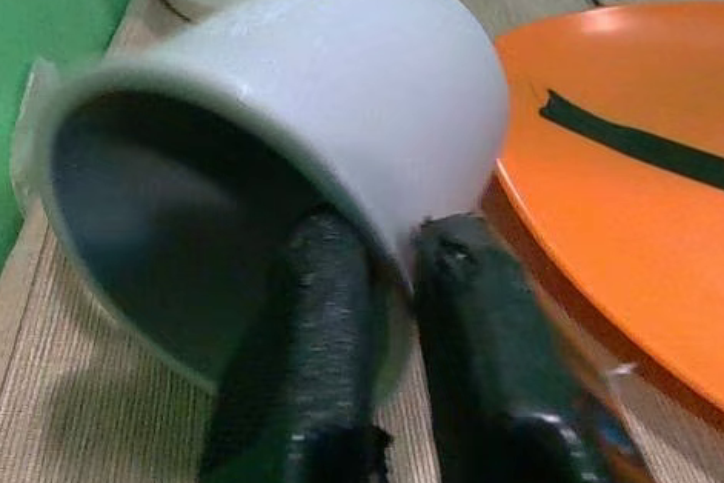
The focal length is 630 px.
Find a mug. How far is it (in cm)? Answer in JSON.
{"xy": [343, 89], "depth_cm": 9.8}
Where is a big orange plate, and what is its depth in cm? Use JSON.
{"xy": [709, 274], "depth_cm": 18.8}
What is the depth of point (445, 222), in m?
0.09
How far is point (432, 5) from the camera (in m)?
0.13
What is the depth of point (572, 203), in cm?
20.2
